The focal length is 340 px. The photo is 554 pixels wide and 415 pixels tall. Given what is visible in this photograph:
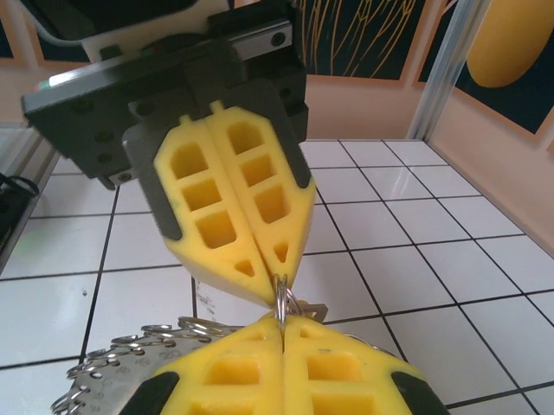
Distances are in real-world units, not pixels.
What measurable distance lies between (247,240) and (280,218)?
0.013 meters

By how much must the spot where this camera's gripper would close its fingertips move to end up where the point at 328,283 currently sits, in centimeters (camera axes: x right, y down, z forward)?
(5.9, 5.0, 31.0)

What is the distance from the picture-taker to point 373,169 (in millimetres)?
626

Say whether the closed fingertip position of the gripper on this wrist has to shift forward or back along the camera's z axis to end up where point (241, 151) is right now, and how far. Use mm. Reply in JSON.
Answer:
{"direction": "forward", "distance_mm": 25}

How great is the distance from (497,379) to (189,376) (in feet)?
1.246

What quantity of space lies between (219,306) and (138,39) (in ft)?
0.948

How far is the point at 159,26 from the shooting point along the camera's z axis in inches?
4.82

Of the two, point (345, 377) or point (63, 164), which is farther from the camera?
point (63, 164)

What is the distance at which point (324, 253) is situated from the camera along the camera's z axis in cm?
44.1

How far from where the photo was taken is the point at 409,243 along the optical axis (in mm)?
475

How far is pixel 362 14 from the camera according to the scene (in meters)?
0.616

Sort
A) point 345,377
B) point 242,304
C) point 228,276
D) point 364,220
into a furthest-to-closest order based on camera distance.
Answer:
point 364,220 > point 242,304 > point 228,276 > point 345,377

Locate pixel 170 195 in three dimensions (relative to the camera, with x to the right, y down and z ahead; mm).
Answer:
(-32, -5, 104)

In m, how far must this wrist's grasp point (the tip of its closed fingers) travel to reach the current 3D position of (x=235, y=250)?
0.029

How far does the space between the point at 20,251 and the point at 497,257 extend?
1.992 ft

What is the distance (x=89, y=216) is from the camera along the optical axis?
44.3 centimetres

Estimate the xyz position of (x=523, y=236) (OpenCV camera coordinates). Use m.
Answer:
(0.377, 0.039, 0.517)

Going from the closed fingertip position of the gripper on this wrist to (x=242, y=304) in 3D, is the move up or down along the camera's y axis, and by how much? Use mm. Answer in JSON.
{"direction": "down", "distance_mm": 66}

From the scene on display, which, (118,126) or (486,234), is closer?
(118,126)

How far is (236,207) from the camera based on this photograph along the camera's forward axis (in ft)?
0.346

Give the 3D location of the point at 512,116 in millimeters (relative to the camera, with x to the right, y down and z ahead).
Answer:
(408, -164, 585)

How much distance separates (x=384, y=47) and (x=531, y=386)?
1.947 ft

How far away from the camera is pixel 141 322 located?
335 mm

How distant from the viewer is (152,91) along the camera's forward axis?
0.117 metres

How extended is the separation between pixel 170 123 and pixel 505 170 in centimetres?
66.3

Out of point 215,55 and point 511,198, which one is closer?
point 215,55

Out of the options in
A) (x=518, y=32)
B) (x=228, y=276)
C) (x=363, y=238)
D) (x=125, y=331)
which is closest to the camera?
(x=228, y=276)
